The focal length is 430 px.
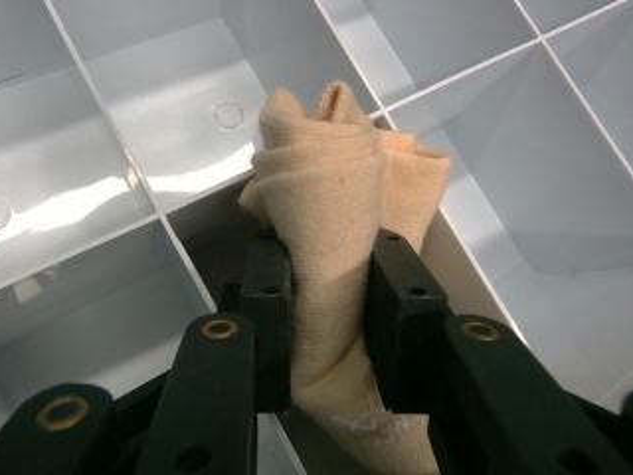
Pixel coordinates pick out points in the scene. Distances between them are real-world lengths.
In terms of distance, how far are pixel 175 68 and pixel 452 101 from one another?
0.099 m

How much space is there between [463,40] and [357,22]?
50 millimetres

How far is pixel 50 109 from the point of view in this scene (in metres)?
0.139

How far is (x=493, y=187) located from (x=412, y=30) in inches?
2.74

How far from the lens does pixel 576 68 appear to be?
0.184m

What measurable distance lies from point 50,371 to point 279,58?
12.2cm

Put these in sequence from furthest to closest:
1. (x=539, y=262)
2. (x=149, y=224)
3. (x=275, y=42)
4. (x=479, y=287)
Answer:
(x=539, y=262)
(x=275, y=42)
(x=479, y=287)
(x=149, y=224)

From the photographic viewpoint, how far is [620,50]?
172 mm

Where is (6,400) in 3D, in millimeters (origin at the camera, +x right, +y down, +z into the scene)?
(-90, 47, 117)

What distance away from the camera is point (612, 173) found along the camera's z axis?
0.441ft

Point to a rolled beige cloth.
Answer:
(339, 208)

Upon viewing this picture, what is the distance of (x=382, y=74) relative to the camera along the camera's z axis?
181 millimetres

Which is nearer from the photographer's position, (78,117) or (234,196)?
(234,196)

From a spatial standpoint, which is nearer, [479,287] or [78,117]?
[479,287]

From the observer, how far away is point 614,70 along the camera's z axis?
0.176 m

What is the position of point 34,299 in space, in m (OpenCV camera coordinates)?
(-0.065, 0.014, 0.094)

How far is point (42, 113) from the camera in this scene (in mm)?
138

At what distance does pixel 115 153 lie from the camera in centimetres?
13.5
